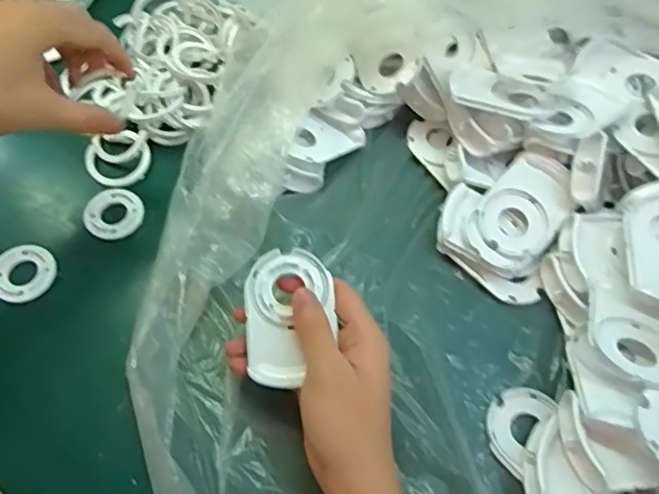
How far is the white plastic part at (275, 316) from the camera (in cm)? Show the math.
Opposite edges: (288, 252), (294, 390)
True size ~ 8.8 cm
Size in the image = sqrt((294 - 288)**2 + (390 - 252)**2) = 138 px
Focal length ~ 560 px
Distance = focal length * true size / size in the image = 560 * 8.8 / 138 = 35.7 cm
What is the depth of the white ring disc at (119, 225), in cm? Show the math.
Opposite edges: (82, 214), (144, 214)
True size ~ 4.9 cm
Size in the image = 144 - 82 = 62 px
Distance = focal length * true size / size in the image = 560 * 4.9 / 62 = 44.3 cm
